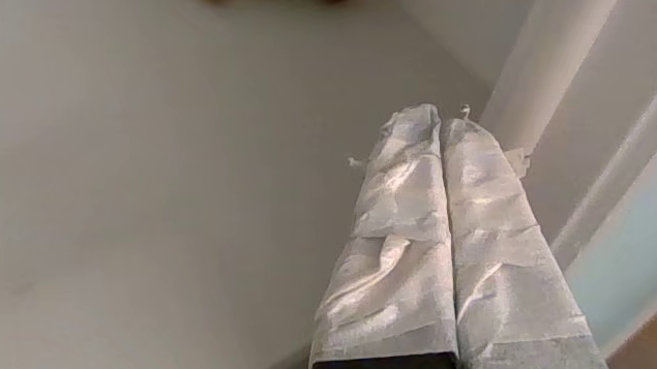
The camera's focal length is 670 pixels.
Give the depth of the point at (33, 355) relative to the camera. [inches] 16.6 inches
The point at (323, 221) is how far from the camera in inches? 21.0 inches
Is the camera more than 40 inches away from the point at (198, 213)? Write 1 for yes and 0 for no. 0
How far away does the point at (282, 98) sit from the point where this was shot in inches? 25.1 inches
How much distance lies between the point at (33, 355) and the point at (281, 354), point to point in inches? 5.9 inches
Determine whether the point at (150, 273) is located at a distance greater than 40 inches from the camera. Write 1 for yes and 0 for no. 0
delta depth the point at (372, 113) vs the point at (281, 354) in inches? 7.4 inches
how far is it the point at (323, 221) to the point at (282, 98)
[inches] 6.2 inches
